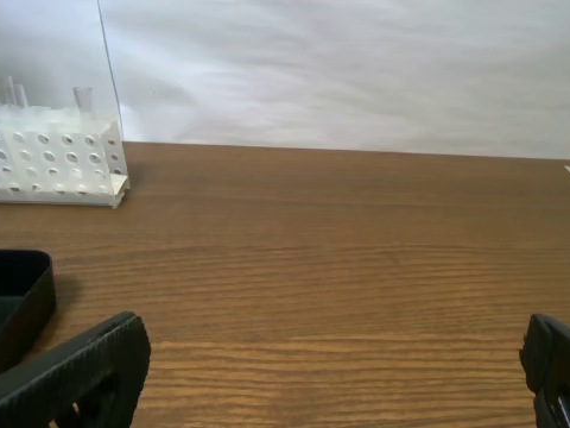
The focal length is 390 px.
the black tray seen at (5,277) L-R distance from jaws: 26.0 centimeters left
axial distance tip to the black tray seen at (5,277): 16.5 centimeters
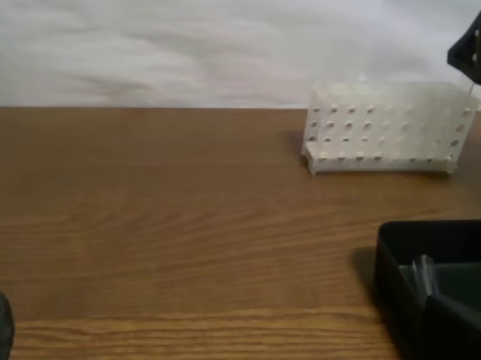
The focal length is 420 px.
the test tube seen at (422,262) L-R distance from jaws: 16.3 centimeters right
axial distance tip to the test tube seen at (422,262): 21.5 centimeters
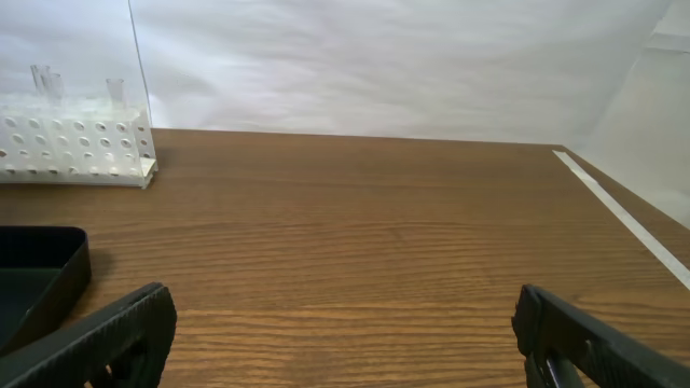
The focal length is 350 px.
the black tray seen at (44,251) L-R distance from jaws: 26.0 centimeters left
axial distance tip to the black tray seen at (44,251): 16.4 centimeters
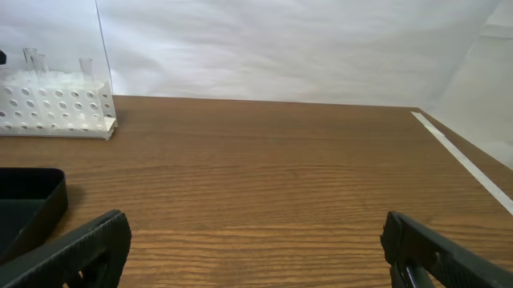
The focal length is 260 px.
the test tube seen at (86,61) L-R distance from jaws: 26.1 centimeters left
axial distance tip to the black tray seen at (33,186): 16.5 centimeters
